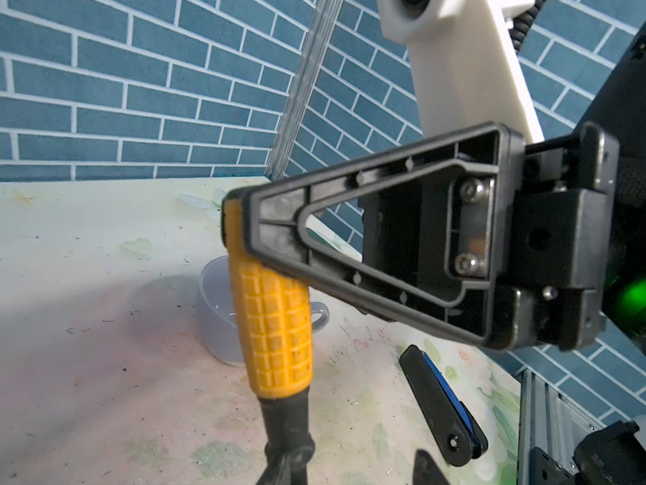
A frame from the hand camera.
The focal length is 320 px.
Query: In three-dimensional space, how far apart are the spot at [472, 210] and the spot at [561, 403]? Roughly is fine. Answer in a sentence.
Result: The spot at [561, 403] lies at a distance from the spot at [472, 210] of about 64 cm.
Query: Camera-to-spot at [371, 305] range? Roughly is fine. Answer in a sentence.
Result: The image puts the spot at [371, 305] at a depth of 8 cm.
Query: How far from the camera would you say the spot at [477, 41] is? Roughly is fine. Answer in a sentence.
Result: The spot at [477, 41] appears at a camera distance of 11 cm.
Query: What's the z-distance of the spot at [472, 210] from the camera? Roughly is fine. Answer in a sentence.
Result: The distance between the lens and the spot at [472, 210] is 9 cm.
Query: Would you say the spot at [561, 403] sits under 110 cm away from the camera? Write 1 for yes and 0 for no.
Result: 1
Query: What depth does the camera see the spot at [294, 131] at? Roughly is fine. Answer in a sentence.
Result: In this image, the depth of the spot at [294, 131] is roughly 79 cm.
